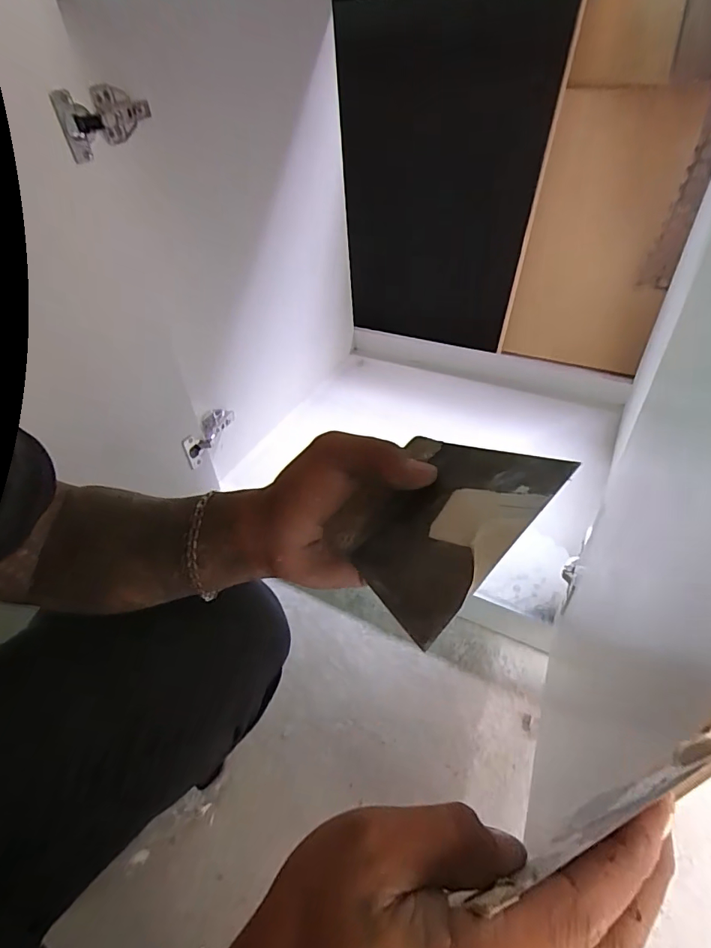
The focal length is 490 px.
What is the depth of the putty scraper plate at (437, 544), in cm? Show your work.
Endpoints: (574, 461), (418, 649)
True size ~ 12.5 cm
Size in the image = sqrt((574 - 418)**2 + (649 - 461)**2) = 244 px
Depth = focal length * true size / size in the image = 490 * 12.5 / 244 = 25.1 cm
